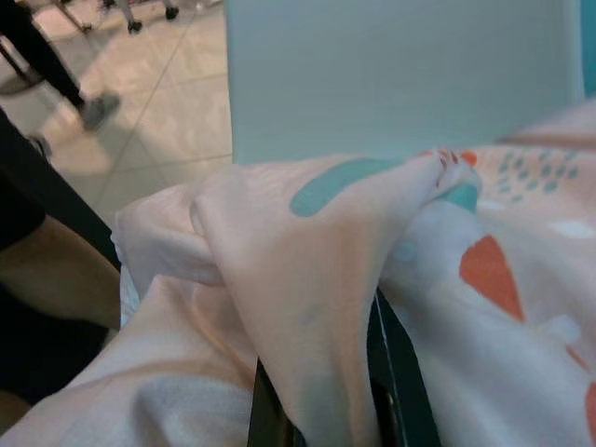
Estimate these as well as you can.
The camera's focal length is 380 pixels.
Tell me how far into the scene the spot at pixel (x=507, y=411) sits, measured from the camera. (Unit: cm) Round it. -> 7
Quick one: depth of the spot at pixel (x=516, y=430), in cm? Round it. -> 7
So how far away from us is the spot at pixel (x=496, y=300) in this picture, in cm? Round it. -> 9
